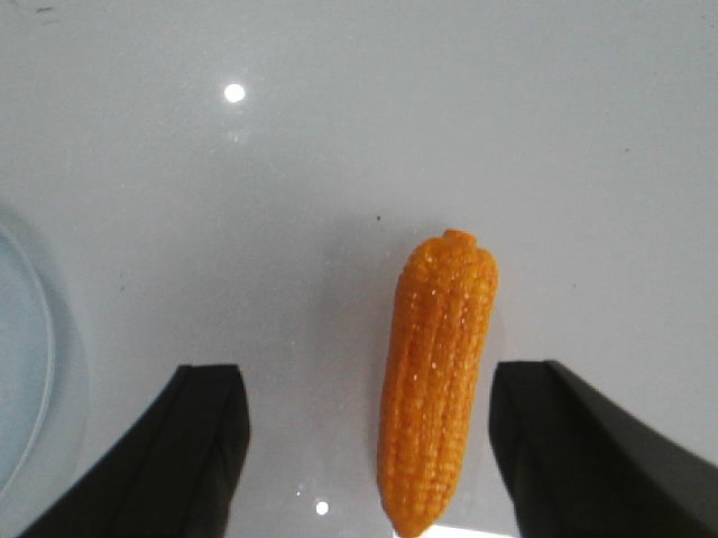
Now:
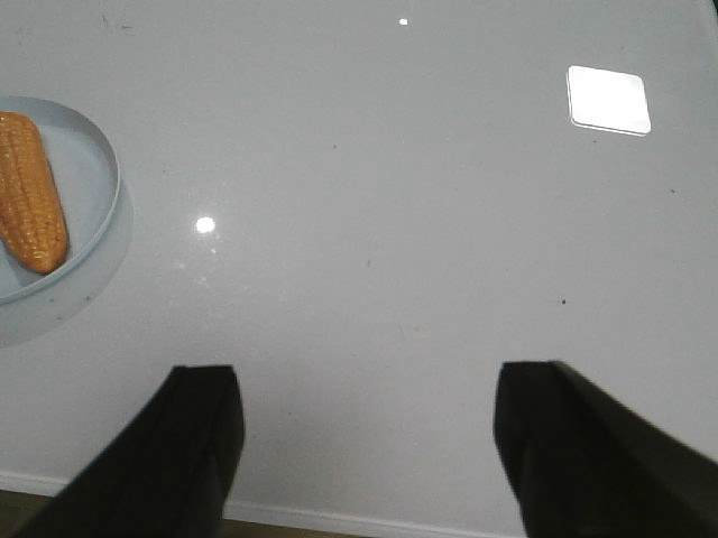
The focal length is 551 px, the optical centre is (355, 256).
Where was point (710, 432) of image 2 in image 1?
out of view
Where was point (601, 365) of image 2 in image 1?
out of view
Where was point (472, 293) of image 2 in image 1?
hidden
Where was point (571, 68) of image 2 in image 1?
out of view
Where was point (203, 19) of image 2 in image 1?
out of view
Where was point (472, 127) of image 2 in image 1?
[595, 157]
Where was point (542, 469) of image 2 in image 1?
on the gripper
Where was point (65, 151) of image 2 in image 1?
out of view
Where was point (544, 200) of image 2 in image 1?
[713, 290]
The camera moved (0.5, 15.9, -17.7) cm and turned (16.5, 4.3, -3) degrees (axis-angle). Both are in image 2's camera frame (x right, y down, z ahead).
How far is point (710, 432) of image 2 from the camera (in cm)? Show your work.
Match in image 1: out of view, so can't triangulate
Depth ≈ 38.2 cm
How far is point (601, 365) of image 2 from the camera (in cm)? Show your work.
Match in image 1: out of view, so can't triangulate
Depth ≈ 39.8 cm
